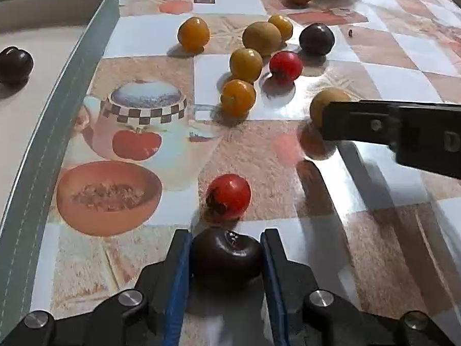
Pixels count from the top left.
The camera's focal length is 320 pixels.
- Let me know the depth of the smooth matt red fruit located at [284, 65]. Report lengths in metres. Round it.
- 0.19 m
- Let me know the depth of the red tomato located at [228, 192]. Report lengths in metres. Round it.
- 0.13 m
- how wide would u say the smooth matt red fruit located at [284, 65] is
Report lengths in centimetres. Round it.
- 2 cm
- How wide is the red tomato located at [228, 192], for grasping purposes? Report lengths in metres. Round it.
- 0.02 m
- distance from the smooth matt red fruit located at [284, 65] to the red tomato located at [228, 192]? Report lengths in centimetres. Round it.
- 10 cm
